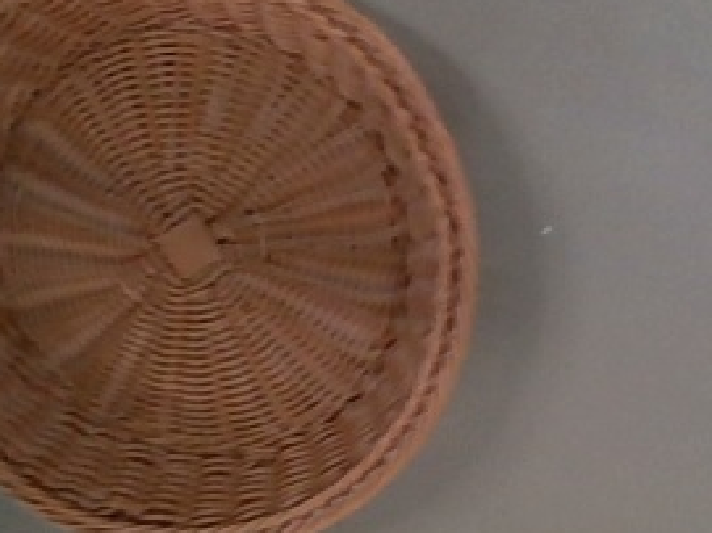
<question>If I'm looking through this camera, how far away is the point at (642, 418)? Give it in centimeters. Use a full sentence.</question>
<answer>Looking through the camera, the point at (642, 418) is about 50.5 cm away.</answer>
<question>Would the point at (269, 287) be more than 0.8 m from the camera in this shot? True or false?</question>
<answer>False</answer>
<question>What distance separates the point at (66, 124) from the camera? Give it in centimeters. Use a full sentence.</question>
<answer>The point at (66, 124) appears at a camera distance of 53.1 cm.</answer>
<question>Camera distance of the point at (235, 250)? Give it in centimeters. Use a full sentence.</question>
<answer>The point at (235, 250) sits 51.8 cm from the camera.</answer>
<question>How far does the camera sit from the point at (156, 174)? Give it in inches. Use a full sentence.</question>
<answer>The point at (156, 174) lies at roughly 20.6 in from the camera.</answer>
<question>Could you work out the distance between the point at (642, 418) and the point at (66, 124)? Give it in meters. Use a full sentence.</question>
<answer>Measured in 3D, the distance from the point at (642, 418) to the point at (66, 124) is 0.325 m.</answer>
